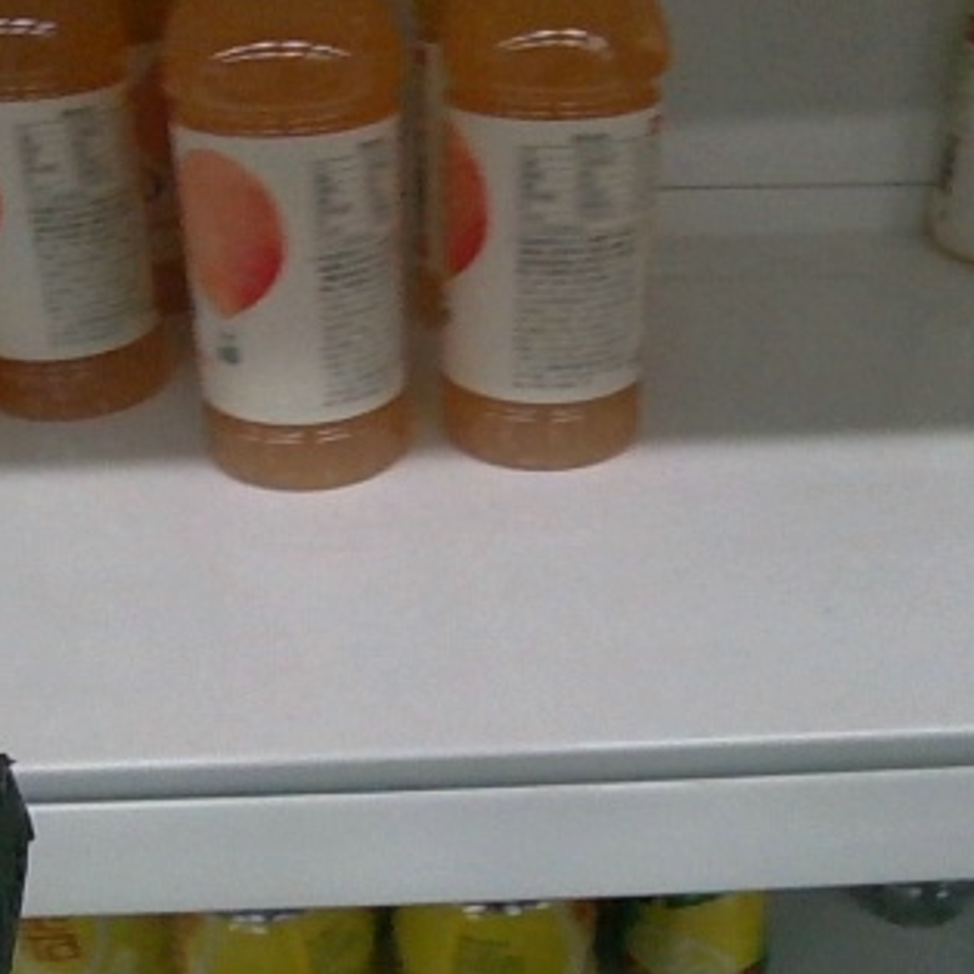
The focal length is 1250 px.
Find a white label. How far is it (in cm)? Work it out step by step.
Location: (296, 215)
Opposite edges: (286, 139), (298, 424)
Span in the image = sqrt((298 - 286)^2 + (424 - 139)^2) = 285 px
True span: about 8.0 cm
Depth = focal length * true span / span in the image = 1250 * 8.0 / 285 = 35.1 cm
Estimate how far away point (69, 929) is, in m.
0.399
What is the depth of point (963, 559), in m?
0.338
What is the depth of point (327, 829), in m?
0.278
